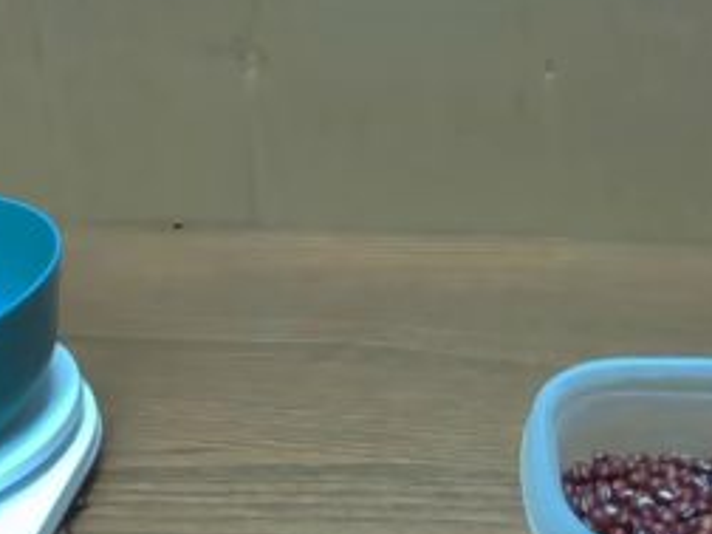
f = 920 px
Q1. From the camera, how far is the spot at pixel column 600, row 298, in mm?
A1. 547 mm

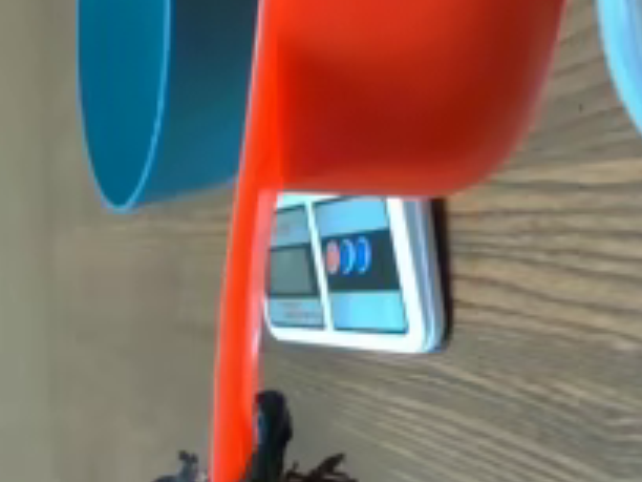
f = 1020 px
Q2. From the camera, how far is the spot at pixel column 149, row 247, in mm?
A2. 778 mm

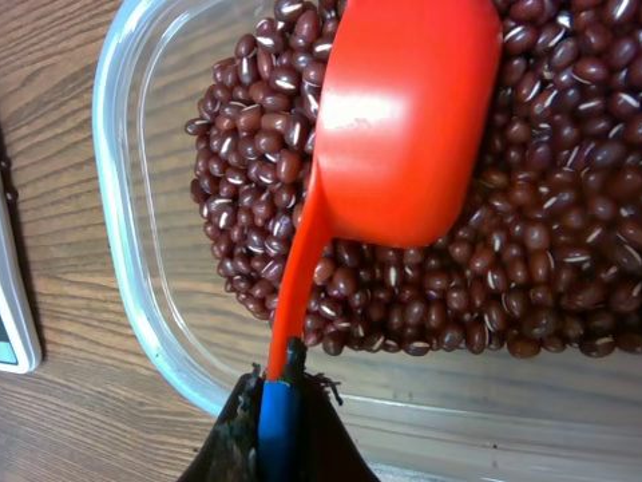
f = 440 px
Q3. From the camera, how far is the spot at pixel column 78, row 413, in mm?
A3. 269 mm

